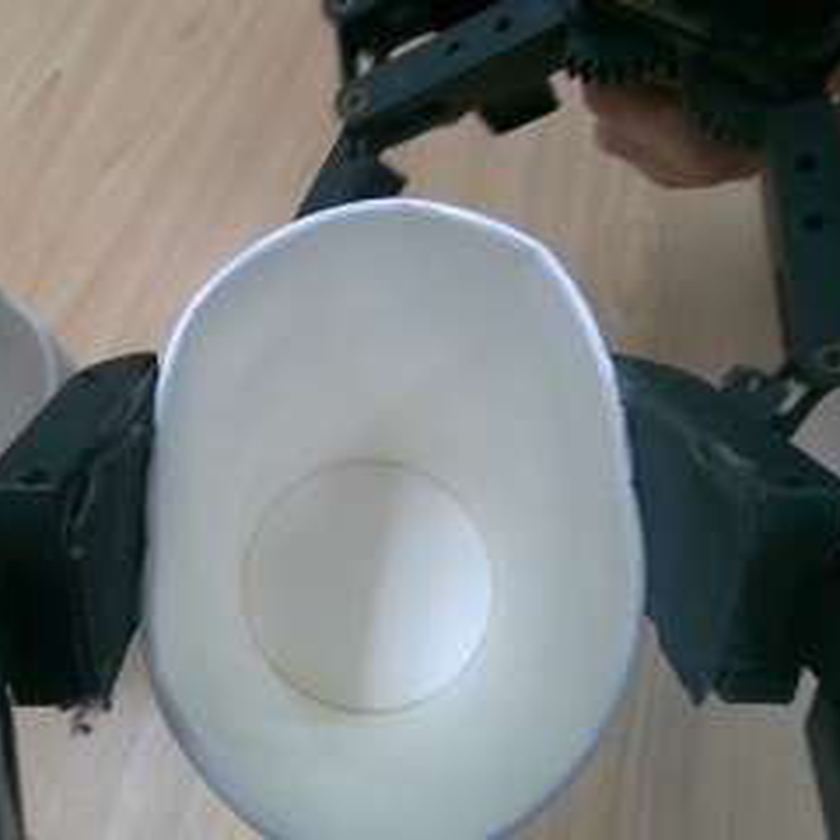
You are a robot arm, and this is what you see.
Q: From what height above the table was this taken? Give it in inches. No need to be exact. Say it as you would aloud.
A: Ten inches.
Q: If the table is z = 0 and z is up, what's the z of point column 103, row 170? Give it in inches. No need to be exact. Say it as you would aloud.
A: Zero inches.
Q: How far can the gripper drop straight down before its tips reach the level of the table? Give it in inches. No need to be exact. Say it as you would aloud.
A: Six inches.
